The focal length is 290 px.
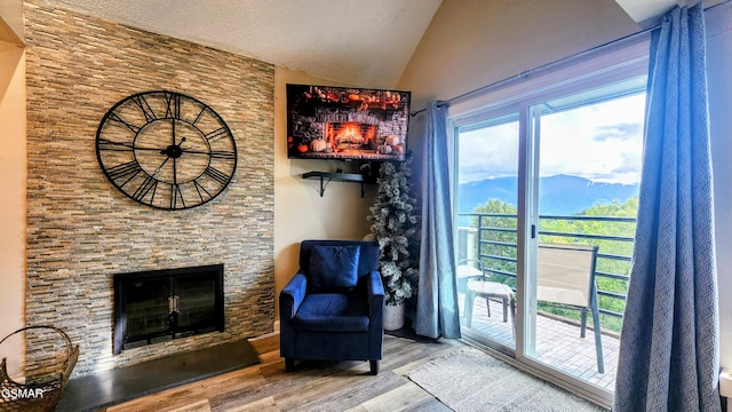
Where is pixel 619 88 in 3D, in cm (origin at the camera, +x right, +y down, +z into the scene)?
(156, -72, 181)

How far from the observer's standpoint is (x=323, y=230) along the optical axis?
3.08 metres

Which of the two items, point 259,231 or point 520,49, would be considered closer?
point 520,49

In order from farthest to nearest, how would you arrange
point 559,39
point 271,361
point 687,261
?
point 271,361
point 559,39
point 687,261

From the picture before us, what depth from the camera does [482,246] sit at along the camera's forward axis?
258cm

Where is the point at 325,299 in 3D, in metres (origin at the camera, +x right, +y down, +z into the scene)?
(-0.34, 0.77, 2.44)

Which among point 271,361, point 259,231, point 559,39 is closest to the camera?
point 559,39

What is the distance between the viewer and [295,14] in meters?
2.40

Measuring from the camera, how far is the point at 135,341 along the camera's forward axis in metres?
2.24

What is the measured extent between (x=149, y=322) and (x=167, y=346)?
240mm

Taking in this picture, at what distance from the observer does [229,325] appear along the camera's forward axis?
8.46 ft

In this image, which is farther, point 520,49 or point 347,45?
point 347,45

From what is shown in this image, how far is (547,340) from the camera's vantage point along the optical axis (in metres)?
2.22

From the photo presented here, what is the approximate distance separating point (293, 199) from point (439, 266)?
152 centimetres

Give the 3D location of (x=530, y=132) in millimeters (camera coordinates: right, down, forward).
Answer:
(1213, -545, 2176)

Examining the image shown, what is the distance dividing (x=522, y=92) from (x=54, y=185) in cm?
329

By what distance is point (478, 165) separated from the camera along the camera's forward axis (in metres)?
2.61

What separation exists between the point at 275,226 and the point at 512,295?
7.09 ft

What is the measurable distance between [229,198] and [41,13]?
5.35 ft

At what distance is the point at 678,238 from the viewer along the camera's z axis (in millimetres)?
1384

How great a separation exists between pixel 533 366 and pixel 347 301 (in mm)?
1450

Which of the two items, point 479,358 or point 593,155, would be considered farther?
point 479,358

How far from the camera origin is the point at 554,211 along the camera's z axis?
6.86ft
